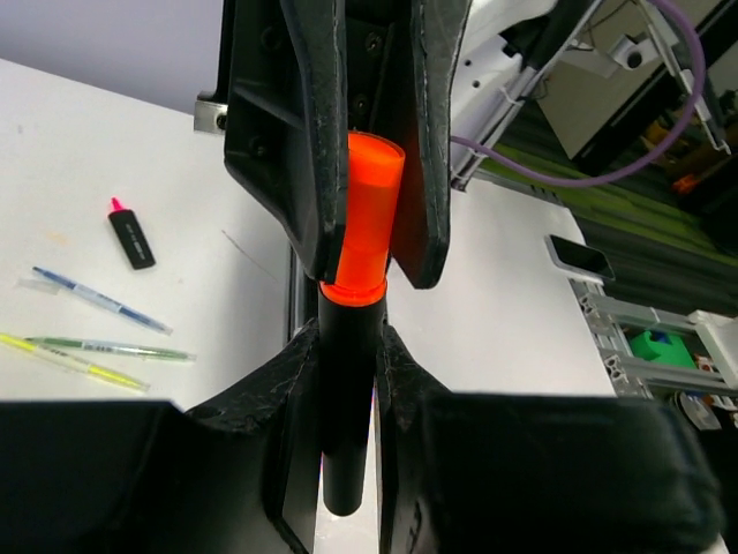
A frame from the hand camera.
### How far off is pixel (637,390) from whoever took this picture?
27.6in

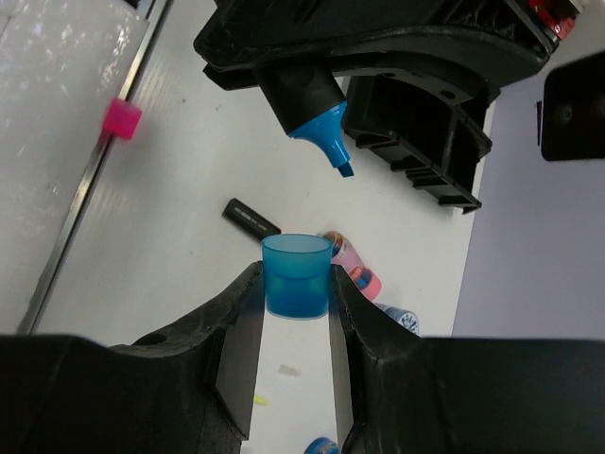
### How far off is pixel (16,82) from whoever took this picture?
11.7in

